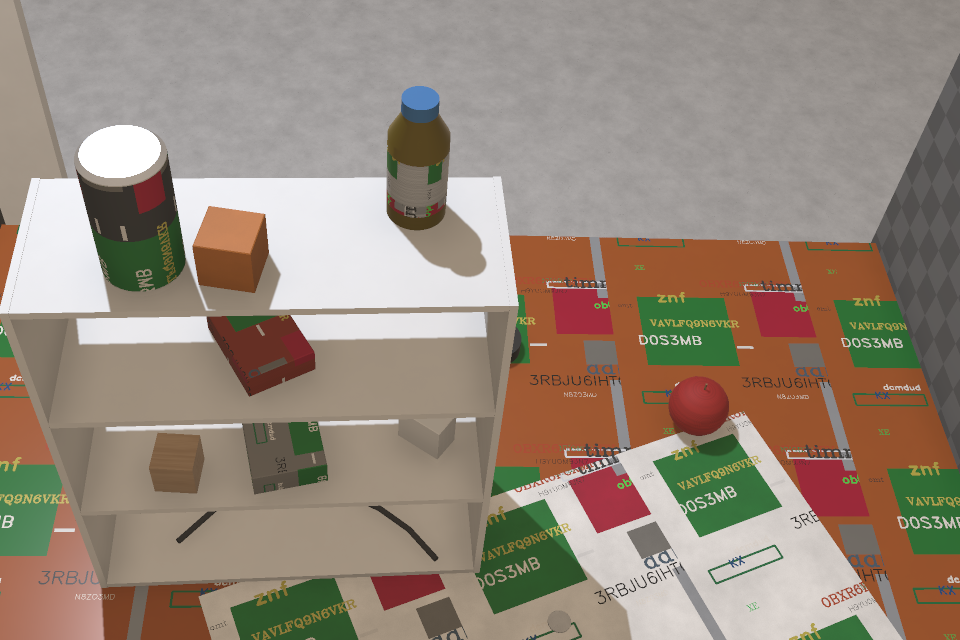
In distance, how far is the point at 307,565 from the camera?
49.58 inches

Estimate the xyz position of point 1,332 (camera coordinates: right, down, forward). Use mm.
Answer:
(-598, 16, 1446)

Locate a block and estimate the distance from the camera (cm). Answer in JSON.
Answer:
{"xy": [176, 463], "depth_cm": 111.2}

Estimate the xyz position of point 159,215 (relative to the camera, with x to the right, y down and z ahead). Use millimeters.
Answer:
(-240, -78, 866)

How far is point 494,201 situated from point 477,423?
283mm

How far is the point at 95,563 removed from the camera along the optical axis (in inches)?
46.97

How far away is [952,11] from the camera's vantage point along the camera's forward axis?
3402mm

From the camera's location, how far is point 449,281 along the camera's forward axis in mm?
949

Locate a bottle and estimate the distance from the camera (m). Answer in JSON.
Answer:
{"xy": [417, 161], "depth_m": 0.926}

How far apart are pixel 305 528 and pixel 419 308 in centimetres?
45.6

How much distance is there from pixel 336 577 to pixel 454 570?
0.129 meters

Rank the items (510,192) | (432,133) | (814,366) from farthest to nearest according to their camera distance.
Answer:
(510,192)
(814,366)
(432,133)

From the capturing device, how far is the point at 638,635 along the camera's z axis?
1.242m

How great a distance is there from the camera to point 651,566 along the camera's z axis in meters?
1.297

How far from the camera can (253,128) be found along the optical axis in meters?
2.847

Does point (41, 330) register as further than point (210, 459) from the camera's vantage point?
No

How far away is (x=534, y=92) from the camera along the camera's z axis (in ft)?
9.899

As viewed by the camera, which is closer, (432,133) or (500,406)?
(432,133)

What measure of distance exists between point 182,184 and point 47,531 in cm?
49.3
